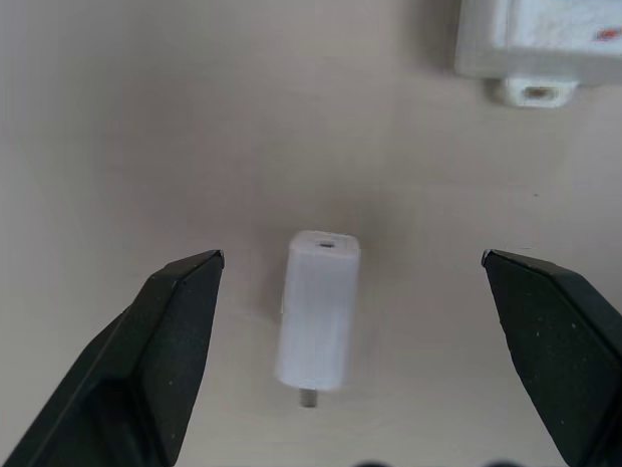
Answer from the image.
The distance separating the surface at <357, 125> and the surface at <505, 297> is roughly 0.08 m.
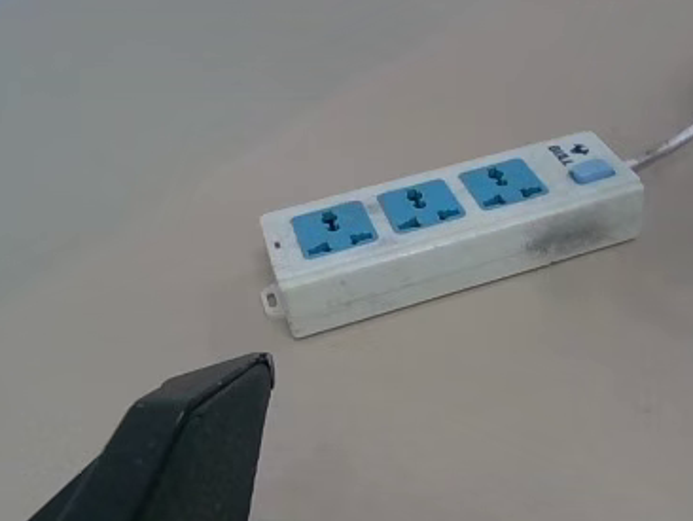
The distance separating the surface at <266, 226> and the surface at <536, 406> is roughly 0.15 m.
